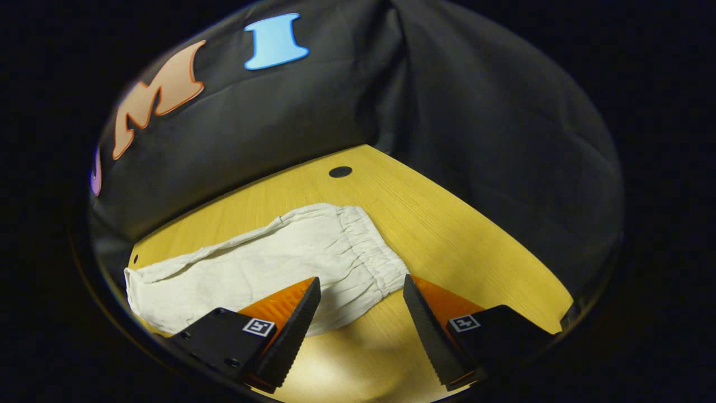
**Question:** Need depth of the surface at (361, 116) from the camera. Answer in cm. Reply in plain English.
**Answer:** The surface at (361, 116) sits about 50.4 centimeters away.

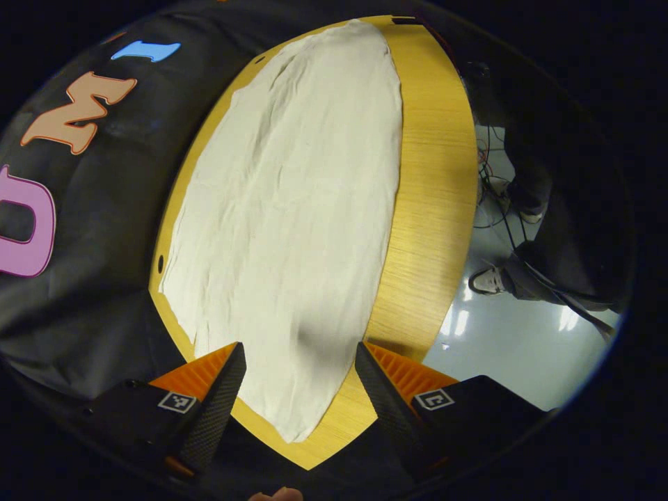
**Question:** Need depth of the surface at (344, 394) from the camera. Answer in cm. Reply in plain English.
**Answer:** The surface at (344, 394) sits about 14.7 centimeters away.

